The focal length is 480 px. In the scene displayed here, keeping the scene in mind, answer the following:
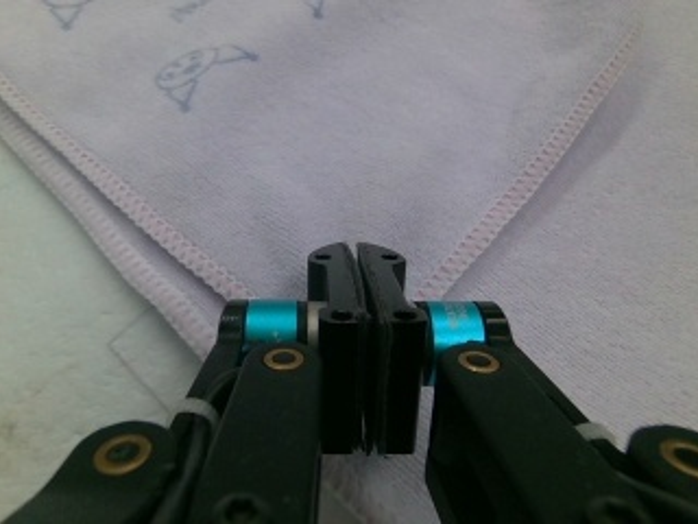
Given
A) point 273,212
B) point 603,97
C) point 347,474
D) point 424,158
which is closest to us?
point 347,474

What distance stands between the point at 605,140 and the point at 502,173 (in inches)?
1.63

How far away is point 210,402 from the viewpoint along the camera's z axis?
67 mm

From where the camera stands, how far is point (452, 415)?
6.9 cm

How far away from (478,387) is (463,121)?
0.317 feet

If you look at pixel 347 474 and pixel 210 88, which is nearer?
pixel 347 474

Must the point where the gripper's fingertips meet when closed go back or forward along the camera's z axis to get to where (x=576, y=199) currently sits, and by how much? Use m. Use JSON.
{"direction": "forward", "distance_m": 0.020}

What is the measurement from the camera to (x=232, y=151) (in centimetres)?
12.1

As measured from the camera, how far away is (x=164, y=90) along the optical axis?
13.0 cm

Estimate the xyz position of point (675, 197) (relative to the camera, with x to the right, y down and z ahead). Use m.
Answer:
(0.094, -0.019, 0.146)

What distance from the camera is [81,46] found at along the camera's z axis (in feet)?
0.445

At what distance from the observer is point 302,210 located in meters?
0.112

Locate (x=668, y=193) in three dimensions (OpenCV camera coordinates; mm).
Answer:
(93, -20, 146)

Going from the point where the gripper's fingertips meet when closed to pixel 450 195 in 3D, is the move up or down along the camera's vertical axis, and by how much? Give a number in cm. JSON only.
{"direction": "up", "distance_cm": 2.4}

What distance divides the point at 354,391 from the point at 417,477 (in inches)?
0.86

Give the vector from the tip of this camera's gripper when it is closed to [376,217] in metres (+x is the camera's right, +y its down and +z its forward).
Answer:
(0.007, -0.018, 0.003)

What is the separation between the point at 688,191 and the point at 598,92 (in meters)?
0.039

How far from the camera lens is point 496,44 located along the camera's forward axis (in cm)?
16.7

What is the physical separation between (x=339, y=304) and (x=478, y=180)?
65 millimetres

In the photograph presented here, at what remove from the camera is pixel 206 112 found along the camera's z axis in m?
0.127

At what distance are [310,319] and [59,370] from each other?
0.064 metres

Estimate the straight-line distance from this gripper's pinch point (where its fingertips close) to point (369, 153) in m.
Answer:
0.041

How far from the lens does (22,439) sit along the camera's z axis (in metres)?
0.094

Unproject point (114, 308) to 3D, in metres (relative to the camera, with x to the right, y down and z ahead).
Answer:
(-0.057, 0.011, 0.110)

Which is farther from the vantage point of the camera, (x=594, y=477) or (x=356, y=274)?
(x=356, y=274)

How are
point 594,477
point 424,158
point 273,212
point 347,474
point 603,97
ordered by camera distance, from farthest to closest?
point 603,97, point 424,158, point 273,212, point 347,474, point 594,477
